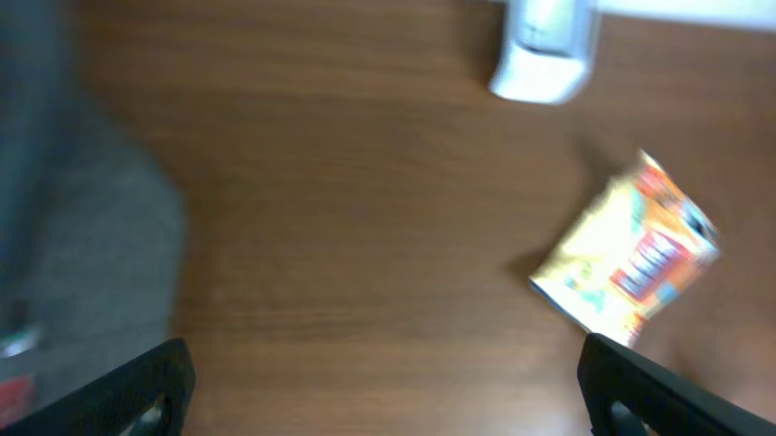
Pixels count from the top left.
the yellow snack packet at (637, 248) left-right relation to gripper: Right.
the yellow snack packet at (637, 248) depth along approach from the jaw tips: 30.6 centimeters.
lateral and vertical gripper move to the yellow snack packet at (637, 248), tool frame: 27.7 centimeters right, 14.9 centimeters down.
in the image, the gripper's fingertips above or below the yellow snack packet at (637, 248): Below.
